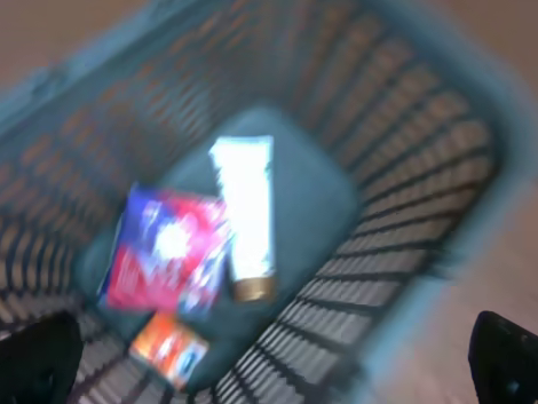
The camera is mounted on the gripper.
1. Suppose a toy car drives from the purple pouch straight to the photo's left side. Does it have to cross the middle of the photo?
no
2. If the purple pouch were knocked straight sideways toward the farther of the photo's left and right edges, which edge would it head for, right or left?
right
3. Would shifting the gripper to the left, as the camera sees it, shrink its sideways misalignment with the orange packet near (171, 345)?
yes
